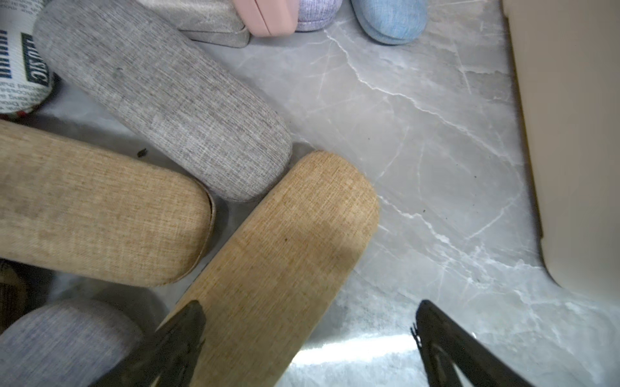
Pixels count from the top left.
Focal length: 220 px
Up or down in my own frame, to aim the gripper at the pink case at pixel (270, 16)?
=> up
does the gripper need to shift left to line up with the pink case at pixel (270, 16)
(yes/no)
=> Yes.
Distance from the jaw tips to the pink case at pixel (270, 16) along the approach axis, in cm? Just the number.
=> 8
